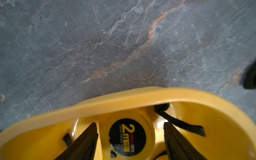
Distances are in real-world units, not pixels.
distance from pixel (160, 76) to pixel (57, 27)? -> around 0.129 m
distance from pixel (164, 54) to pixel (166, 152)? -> around 0.110 m
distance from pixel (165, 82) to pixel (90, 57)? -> around 0.093 m
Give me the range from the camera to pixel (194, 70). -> around 0.103 m
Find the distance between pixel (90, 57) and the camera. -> around 0.104 m
